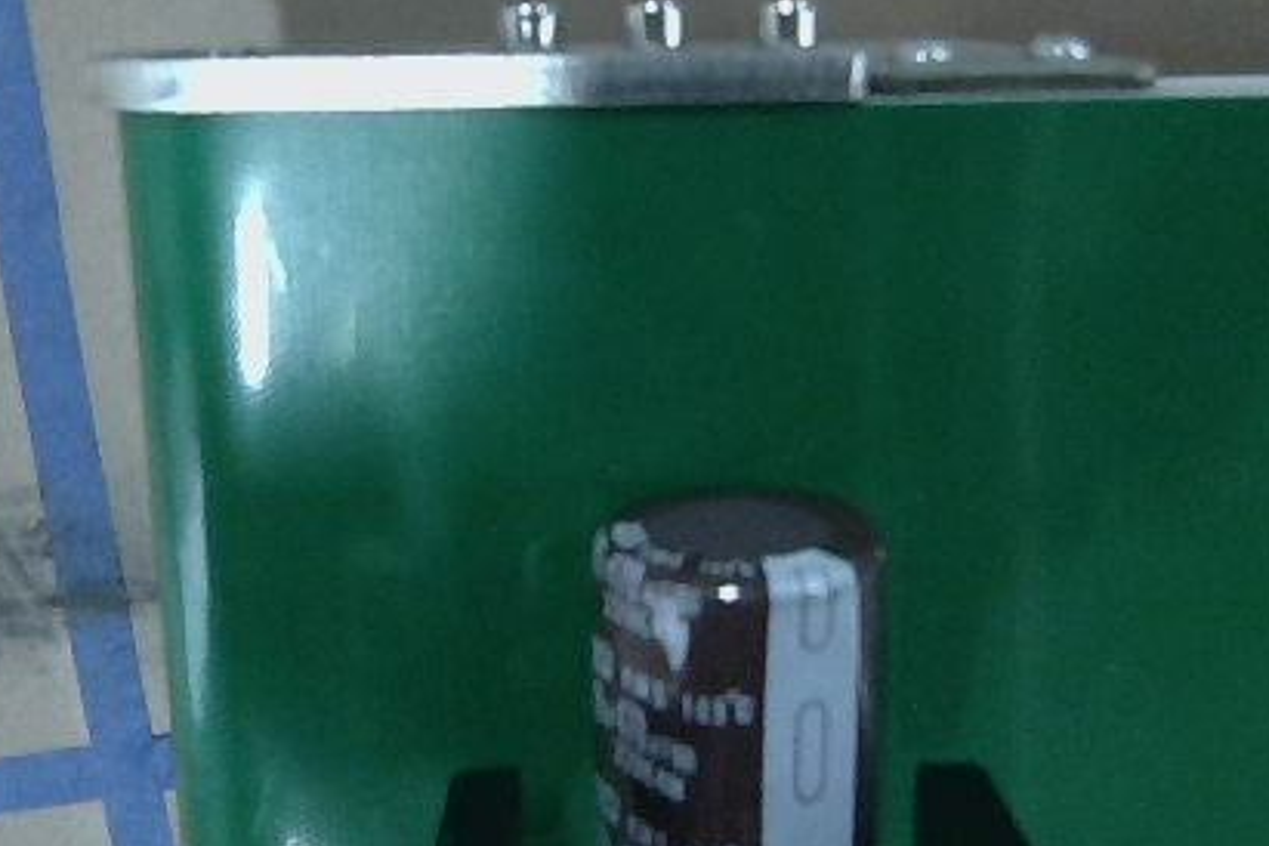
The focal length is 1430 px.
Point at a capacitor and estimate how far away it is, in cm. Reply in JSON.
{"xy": [736, 597], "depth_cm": 14.0}
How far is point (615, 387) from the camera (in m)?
0.159
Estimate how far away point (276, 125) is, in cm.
14.8
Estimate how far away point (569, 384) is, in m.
0.159
